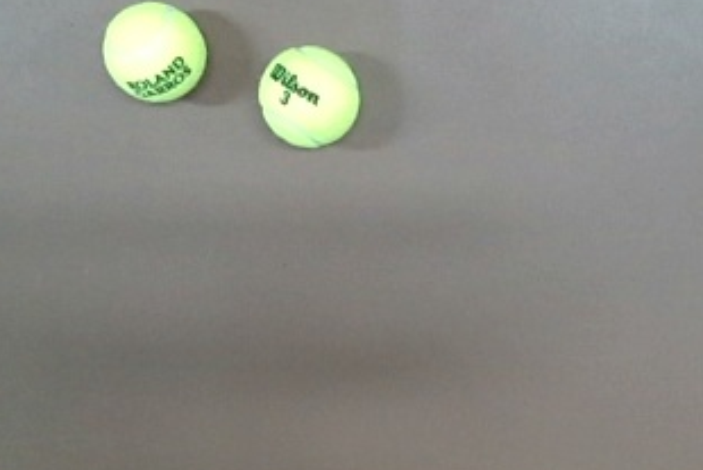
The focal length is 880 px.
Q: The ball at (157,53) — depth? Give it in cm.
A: Its depth is about 59 cm.
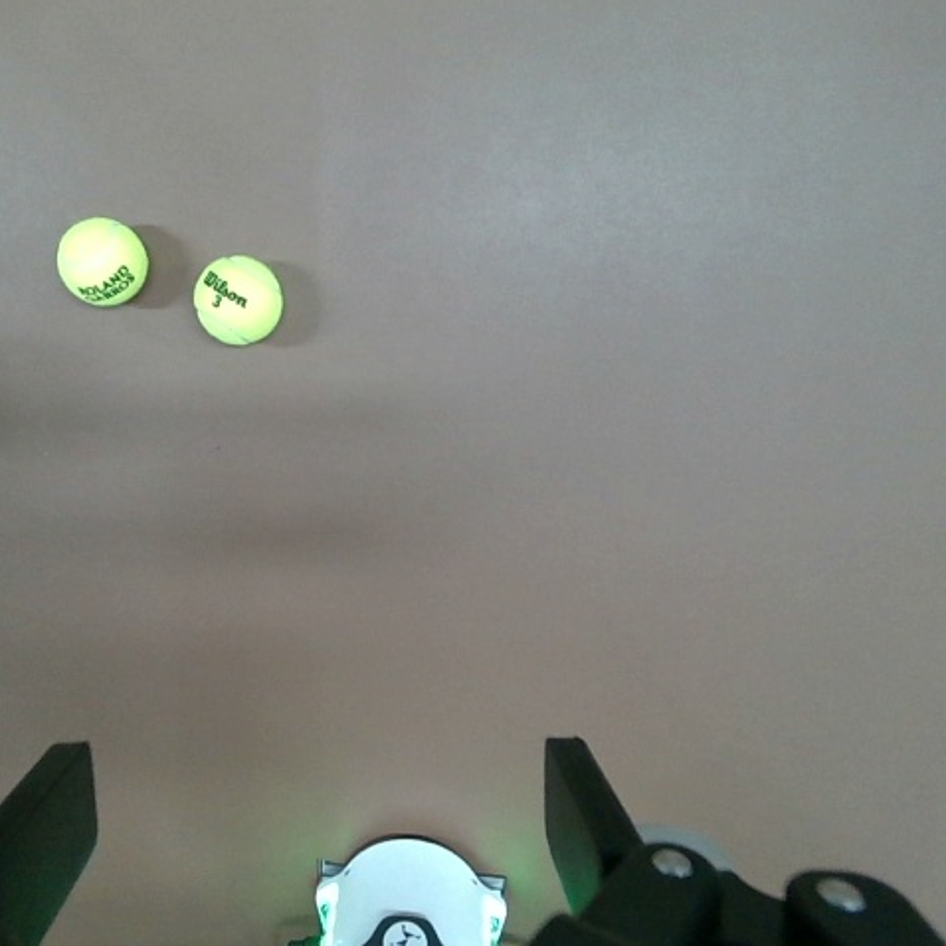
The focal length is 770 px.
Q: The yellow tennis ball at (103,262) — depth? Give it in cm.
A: Its depth is about 58 cm.
